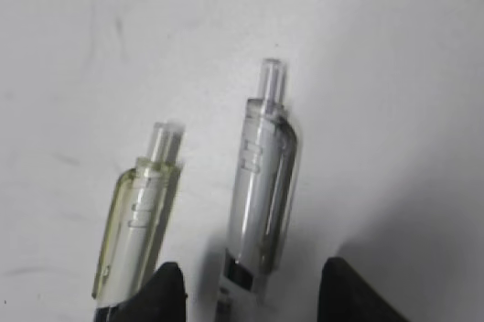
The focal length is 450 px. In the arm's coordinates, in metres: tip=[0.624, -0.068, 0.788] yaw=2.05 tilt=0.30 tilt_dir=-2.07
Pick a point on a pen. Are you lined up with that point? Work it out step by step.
Pen: at (262, 191)
Spot straight below the gripper: (252, 296)
Offset right in the image: about 0.002 m
Offset up in the image: about 0.029 m
Image right, in the arm's axes = (cos(yaw), sin(yaw)) = (cos(2.05), sin(2.05)) = (-0.461, 0.887)
Image up, in the arm's axes = (-sin(yaw), cos(yaw)) = (-0.887, -0.461)
Move = offset right * image right + offset up * image up = 0.002 * (-0.461, 0.887) + 0.029 * (-0.887, -0.461) = (-0.027, -0.012) m
New position = tip + move = (0.624, -0.068) + (-0.027, -0.012) = (0.597, -0.080) m
Length of the move = sqrt((-0.027)^2 + (-0.012)^2) = 0.030 m
Lined up (within 0.02 m)? 0.030 >= 0.02, so no
